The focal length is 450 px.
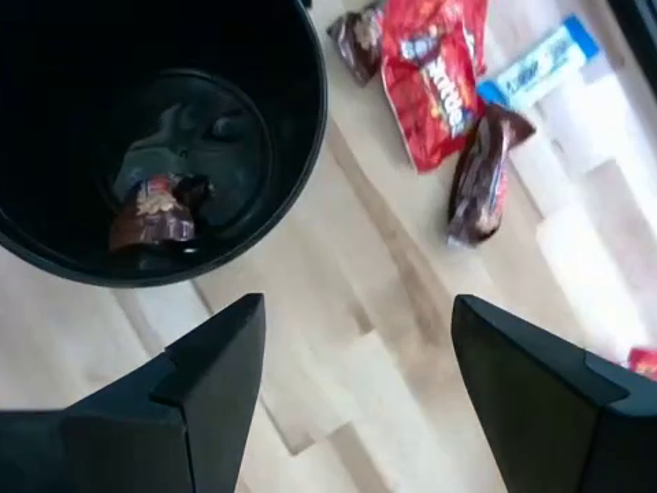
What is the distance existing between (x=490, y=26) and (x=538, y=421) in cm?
31.5

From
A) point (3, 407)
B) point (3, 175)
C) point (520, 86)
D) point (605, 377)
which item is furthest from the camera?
point (520, 86)

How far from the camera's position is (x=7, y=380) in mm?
262

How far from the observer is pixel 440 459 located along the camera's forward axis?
301 millimetres

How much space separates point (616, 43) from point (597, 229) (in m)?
0.141

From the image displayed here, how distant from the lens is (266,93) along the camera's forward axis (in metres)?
0.263

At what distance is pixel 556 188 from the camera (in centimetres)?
31.9

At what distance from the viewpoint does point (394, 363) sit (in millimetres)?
298

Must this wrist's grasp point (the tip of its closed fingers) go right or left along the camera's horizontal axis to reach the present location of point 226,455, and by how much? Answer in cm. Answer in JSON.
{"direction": "left", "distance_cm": 2.9}

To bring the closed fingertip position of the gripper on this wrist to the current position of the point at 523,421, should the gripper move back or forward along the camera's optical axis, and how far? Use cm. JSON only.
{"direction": "back", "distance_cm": 3.3}

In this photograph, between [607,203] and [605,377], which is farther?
[607,203]

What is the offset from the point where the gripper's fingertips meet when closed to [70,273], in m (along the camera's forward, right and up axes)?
(0.052, -0.105, 0.008)

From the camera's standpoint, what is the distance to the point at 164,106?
10.90 inches

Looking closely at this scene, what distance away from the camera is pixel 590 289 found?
1.055 ft

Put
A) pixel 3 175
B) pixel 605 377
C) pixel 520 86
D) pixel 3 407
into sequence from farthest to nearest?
pixel 520 86
pixel 3 407
pixel 3 175
pixel 605 377

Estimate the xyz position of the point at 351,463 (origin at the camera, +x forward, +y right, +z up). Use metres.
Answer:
(0.292, 0.015, -0.142)

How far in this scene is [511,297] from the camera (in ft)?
1.024

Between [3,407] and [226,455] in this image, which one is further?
[3,407]

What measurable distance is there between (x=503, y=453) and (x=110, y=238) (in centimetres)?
18.7

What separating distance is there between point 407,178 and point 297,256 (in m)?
0.091

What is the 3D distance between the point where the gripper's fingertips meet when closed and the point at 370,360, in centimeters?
19.6

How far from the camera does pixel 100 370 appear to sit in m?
0.270

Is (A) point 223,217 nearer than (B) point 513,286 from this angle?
Yes

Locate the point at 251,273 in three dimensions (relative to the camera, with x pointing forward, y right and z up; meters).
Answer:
(0.285, -0.049, -0.017)

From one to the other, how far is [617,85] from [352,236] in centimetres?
23.2

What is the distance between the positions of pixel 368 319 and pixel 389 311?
0.049 ft

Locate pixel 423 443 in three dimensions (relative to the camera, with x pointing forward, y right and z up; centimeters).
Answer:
(30.0, 6.4, -13.2)
